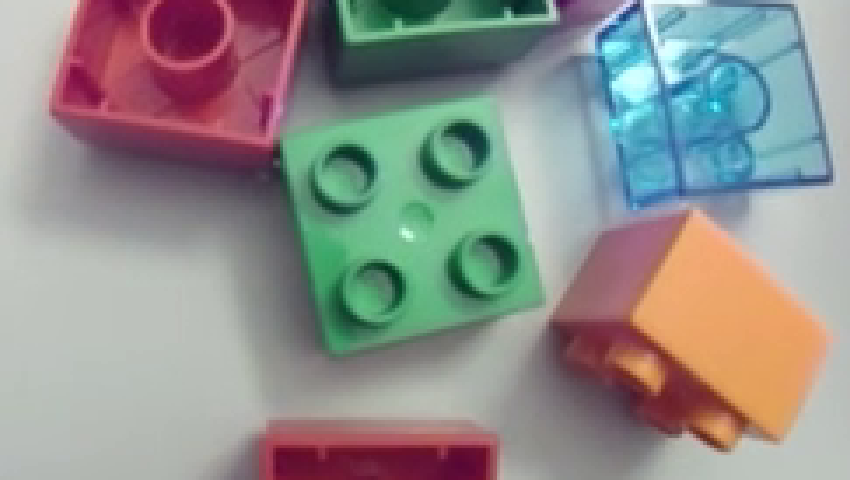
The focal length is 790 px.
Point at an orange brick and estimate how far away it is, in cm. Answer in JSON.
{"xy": [680, 324], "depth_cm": 10.2}
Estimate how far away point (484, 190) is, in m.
0.110
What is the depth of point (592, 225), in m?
0.131
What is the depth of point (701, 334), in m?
0.102
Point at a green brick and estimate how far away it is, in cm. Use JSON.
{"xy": [400, 180], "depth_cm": 10.9}
